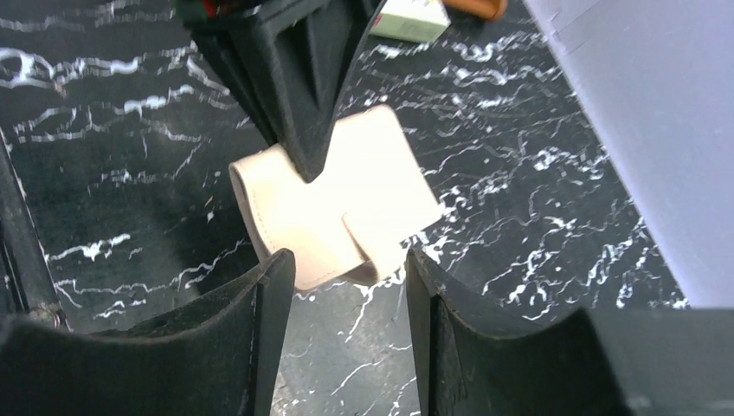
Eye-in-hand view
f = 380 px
Estimate depth: the spot at pixel (67, 231).
Answer: 23.0 cm
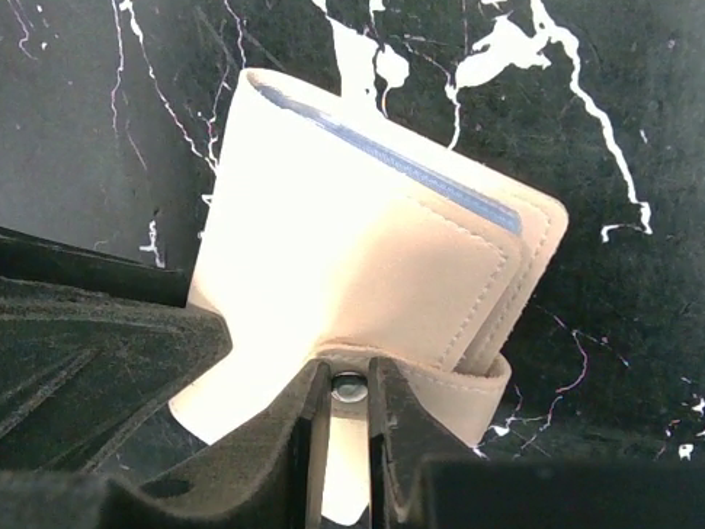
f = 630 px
Estimate depth: the spot at pixel (548, 336).
Answer: 14.6 cm
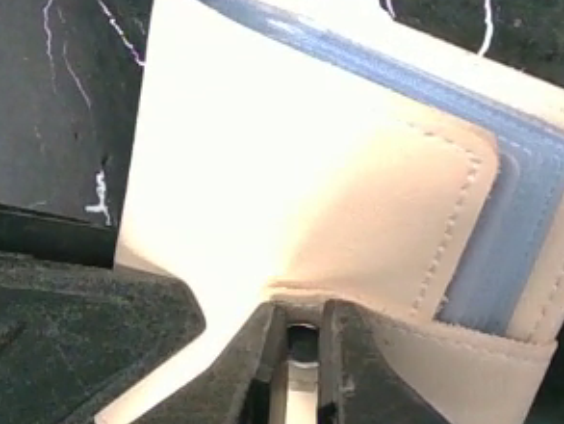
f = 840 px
Estimate depth: the spot at pixel (64, 199).
Answer: 19.8 cm
